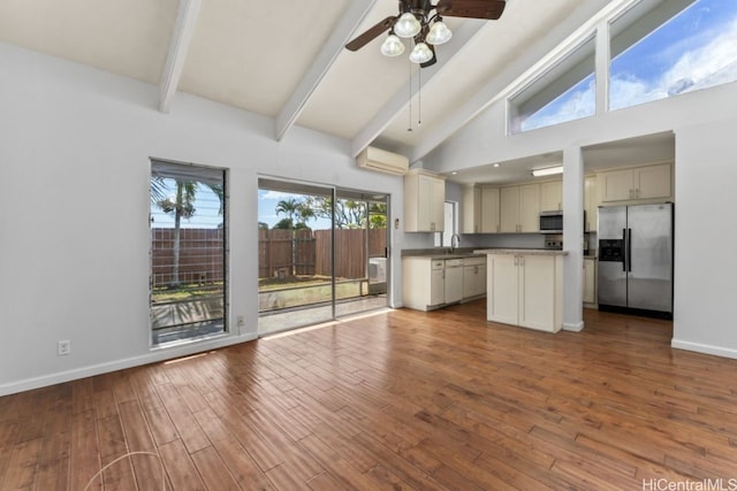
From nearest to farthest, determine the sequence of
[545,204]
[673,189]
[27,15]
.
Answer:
[27,15] < [673,189] < [545,204]

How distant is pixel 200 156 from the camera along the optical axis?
3445mm

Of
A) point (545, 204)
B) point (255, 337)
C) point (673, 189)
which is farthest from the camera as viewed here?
point (545, 204)

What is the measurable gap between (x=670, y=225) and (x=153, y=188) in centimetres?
672

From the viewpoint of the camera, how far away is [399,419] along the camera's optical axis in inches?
83.1

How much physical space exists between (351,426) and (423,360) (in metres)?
1.29

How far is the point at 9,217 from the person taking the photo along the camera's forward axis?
2496 mm

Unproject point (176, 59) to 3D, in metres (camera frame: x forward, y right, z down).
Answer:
(2.71, -1.66, -1.62)

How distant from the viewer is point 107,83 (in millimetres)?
2922

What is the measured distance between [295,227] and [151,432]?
116 inches

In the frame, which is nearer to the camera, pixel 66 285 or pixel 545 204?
pixel 66 285

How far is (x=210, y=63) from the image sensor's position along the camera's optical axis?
3148 millimetres

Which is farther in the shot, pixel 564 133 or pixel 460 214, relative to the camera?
pixel 460 214

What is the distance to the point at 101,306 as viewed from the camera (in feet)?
9.47

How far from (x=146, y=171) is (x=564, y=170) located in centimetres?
508

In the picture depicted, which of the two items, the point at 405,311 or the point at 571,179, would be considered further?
the point at 405,311

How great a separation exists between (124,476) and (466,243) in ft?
22.7

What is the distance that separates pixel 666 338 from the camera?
379 centimetres

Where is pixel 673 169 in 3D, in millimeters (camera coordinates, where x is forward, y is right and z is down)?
(4762, 4653, -1161)

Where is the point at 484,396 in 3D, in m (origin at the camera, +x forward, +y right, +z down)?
(2.42, 0.90, 1.17)

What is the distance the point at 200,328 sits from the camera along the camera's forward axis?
364cm

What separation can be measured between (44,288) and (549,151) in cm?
589

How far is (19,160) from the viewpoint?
2533 mm
